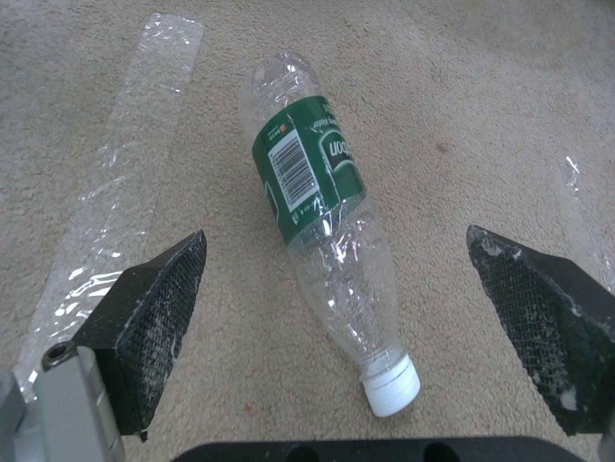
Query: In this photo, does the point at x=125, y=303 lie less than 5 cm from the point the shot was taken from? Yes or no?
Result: No.
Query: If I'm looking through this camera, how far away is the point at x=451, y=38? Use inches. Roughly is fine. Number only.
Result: 15
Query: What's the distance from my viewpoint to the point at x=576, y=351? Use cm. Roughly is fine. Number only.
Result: 8
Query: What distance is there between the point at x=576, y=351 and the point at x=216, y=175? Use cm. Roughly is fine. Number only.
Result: 22
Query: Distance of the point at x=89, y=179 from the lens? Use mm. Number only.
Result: 215
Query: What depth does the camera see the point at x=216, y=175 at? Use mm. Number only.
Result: 240
